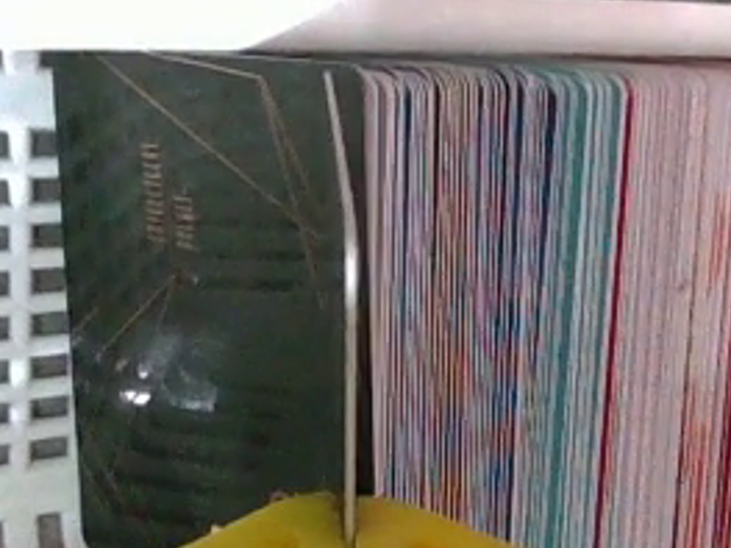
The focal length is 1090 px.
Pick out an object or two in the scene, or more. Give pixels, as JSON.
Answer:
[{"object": "thin pale card", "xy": [346, 293]}, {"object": "dark card", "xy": [198, 324]}]

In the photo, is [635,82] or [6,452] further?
[6,452]

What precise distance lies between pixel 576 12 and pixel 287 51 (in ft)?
0.153

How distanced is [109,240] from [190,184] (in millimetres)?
24

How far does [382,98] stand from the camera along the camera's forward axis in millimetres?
138

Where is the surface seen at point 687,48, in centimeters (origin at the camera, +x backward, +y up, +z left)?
(-17.2, 3.6, -5.2)

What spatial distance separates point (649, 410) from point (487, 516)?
3.1 centimetres

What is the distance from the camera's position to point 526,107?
0.148m

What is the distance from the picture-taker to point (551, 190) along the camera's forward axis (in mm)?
154

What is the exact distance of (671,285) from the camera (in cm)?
16.9

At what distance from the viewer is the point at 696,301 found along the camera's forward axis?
17.3cm

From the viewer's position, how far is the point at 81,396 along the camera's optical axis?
6.91 inches

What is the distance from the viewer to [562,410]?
166 millimetres

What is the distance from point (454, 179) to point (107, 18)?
50mm

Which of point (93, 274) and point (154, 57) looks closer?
point (154, 57)

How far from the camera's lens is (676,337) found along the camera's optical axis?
17.3 centimetres

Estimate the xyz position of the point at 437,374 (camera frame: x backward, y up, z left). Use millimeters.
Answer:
(-154, -14, -10)
